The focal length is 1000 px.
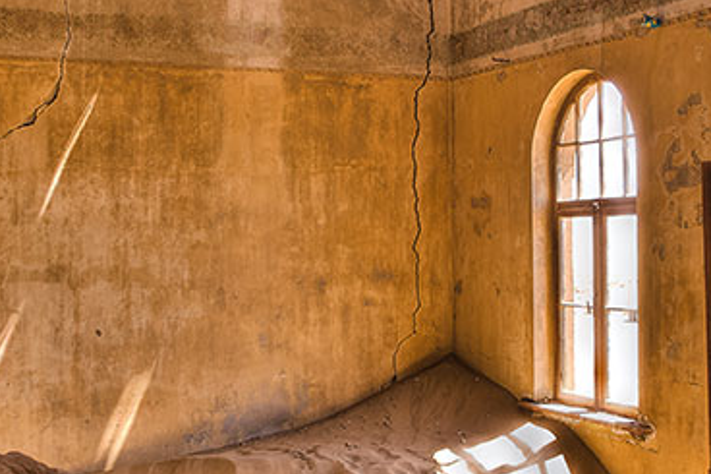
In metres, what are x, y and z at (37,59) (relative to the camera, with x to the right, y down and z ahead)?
(-2.37, -1.34, 7.53)

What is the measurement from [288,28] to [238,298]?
2.23 metres

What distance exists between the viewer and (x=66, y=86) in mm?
7593

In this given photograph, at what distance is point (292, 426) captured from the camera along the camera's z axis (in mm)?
8196

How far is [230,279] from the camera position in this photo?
8.01 meters

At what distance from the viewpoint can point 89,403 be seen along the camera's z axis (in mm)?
7653

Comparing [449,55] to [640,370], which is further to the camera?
[449,55]

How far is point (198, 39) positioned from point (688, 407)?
455cm

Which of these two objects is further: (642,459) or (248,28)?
(248,28)

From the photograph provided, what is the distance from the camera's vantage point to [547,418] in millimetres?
7424

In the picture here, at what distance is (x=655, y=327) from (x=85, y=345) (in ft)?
13.5

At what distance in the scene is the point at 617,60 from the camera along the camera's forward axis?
22.0 ft

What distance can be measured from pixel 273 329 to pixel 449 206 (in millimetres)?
1841

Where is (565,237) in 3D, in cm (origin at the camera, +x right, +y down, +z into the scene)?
(160, -1, 761)

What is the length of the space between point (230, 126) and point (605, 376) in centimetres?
344

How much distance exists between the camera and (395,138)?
848 cm

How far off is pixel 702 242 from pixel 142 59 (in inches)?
172

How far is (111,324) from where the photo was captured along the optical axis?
7707mm

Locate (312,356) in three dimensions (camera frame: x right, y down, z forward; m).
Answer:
(-0.34, 0.96, 8.26)

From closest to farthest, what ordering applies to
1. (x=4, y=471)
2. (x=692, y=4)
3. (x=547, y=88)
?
(x=4, y=471) < (x=692, y=4) < (x=547, y=88)

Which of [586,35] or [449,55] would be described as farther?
[449,55]

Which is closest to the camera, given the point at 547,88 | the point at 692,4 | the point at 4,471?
the point at 4,471

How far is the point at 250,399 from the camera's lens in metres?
8.06
